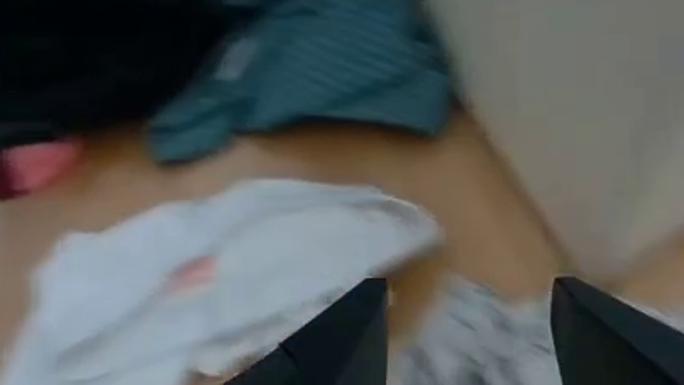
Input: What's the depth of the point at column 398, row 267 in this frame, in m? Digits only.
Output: 0.330
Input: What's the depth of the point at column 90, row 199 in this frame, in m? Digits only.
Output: 0.401
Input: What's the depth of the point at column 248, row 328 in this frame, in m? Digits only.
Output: 0.302
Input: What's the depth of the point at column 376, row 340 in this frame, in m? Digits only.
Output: 0.089
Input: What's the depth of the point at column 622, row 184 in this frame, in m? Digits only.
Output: 0.224
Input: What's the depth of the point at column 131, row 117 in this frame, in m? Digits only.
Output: 0.427
